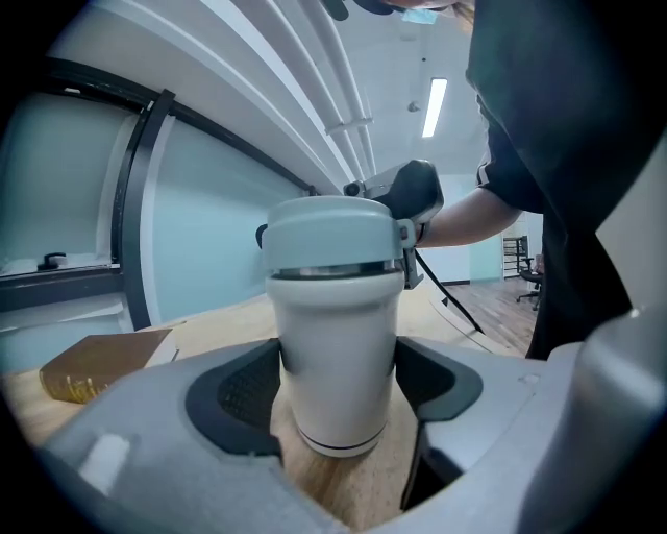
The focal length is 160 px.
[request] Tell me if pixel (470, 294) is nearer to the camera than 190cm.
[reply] no
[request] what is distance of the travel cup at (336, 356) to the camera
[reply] The camera is separated from the travel cup at (336, 356) by 7cm.
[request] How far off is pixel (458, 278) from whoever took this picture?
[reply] Along the camera's viewing axis, pixel (458, 278) is 304cm out.
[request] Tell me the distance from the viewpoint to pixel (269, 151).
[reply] Pixel (269, 151) lies at roughly 109cm from the camera.
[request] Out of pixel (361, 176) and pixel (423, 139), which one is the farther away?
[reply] Comparing pixel (423, 139) and pixel (361, 176), the more distant object is pixel (423, 139).
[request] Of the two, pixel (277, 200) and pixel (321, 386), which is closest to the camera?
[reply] In this photo, of pixel (277, 200) and pixel (321, 386), the one closer to the camera is pixel (321, 386).
